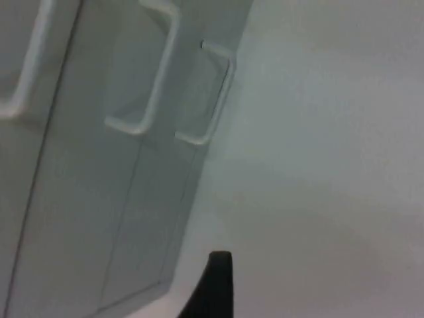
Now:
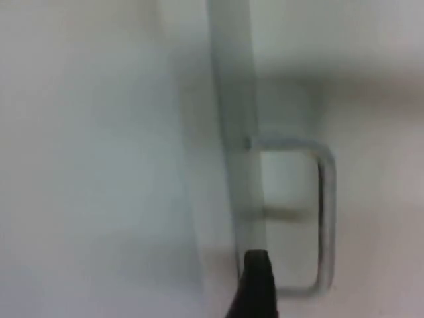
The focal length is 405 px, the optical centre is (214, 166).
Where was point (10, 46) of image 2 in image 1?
[276, 9]
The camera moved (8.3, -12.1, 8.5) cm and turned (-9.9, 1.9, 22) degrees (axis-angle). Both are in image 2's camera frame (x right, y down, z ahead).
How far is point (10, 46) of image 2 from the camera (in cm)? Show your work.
Match in image 1: (276, 9)
Lens distortion: small
Without the rotation = (276, 9) rotated by (9.9, -1.9, -22) degrees = (185, -87)
Shift in x = 185 - 10 = 175 px
Pixels from centre = 185 - 214 = -29 px
Depth = (focal length · move right - pixels from centre · move ahead) / shift = (405 · 8.3 - (-29) · 8.5) / 175 = (3361.5 - (-246.5)) / 175 = 3608 / 175 = 20.6 cm
